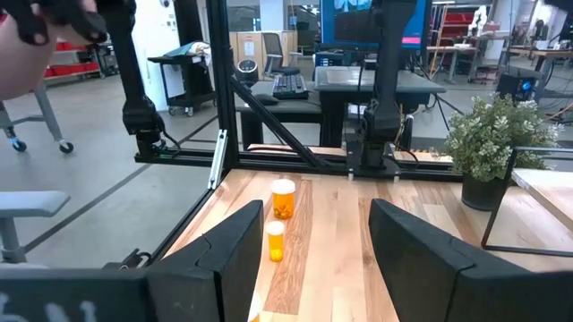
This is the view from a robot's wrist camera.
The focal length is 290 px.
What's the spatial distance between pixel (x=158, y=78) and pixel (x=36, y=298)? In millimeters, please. 4214 mm
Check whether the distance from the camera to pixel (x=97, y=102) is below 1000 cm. yep
